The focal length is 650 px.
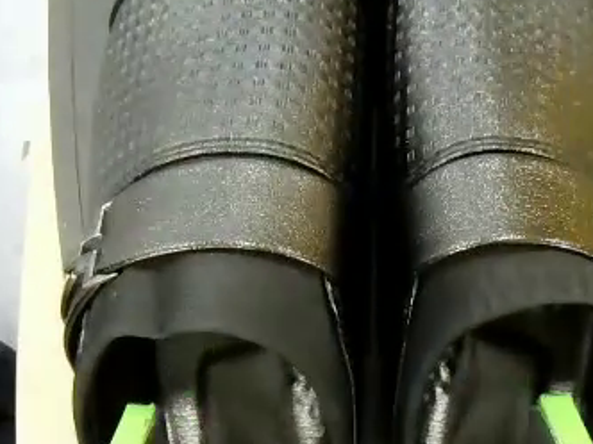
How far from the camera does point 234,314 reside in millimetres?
125

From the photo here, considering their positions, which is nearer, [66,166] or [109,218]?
[109,218]

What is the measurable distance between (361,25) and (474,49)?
0.035 meters

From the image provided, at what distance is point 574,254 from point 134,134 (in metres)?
0.103

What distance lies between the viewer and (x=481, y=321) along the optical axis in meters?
0.121

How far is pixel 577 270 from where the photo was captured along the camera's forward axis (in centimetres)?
12.0

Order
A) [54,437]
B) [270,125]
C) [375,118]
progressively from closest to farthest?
1. [270,125]
2. [375,118]
3. [54,437]

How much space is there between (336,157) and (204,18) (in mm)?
48

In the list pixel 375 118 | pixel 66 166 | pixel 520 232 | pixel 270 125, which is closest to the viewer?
pixel 520 232

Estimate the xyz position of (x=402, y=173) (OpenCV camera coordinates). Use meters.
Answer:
(0.025, -0.011, 0.149)

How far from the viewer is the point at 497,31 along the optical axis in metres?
0.145

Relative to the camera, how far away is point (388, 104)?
0.162 metres

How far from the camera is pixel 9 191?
1.198 metres

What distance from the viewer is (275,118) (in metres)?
0.145

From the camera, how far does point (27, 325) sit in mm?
319

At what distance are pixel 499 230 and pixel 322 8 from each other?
7.4 cm

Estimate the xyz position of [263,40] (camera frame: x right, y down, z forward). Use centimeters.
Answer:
(-0.8, -4.3, 15.1)

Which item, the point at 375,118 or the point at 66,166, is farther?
the point at 66,166

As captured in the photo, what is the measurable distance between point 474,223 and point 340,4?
2.78 inches

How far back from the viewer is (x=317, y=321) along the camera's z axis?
0.130 m

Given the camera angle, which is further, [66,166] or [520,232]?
[66,166]

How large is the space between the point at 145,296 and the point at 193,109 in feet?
0.148

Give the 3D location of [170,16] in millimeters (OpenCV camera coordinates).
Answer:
(-33, -52, 158)
